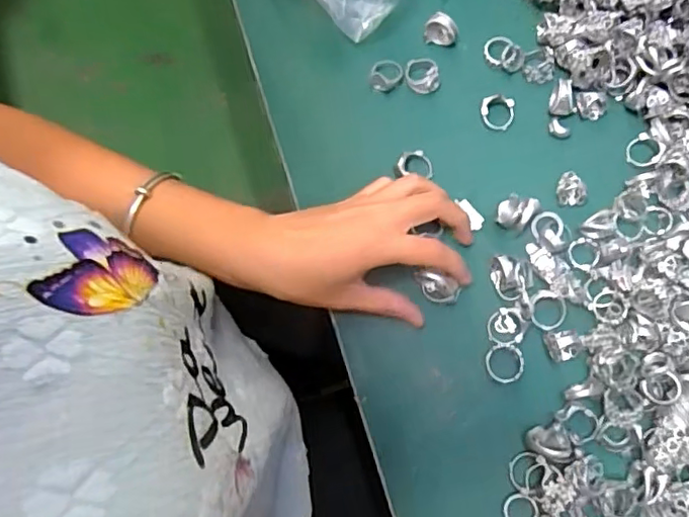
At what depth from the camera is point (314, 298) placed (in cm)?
36.0

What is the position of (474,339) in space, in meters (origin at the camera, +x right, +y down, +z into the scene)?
(0.086, 0.052, 0.377)

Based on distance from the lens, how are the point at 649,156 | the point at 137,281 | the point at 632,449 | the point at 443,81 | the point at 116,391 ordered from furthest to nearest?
the point at 443,81
the point at 649,156
the point at 632,449
the point at 137,281
the point at 116,391

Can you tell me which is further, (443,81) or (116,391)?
(443,81)

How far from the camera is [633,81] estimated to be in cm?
39.2

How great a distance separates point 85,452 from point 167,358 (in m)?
0.049

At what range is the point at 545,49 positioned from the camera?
16.26 inches

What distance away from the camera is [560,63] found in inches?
16.28

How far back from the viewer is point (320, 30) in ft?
1.481

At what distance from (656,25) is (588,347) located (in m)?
0.225

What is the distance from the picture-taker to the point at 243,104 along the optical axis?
50.65 inches

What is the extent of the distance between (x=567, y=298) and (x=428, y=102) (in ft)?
0.581

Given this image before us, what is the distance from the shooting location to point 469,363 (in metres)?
0.374

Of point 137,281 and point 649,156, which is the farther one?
point 649,156

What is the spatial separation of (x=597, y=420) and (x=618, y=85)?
0.235m

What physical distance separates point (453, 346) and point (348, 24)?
0.241 meters

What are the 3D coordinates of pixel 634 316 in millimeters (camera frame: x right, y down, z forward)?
(185, 36, 354)

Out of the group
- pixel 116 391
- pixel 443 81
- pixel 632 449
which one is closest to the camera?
pixel 116 391

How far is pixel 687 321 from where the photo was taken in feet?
1.144

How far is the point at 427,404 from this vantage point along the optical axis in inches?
14.62

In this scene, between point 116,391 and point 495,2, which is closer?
point 116,391

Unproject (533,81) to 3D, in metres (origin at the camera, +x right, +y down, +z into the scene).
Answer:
(0.143, -0.132, 0.420)

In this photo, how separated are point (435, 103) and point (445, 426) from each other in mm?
229
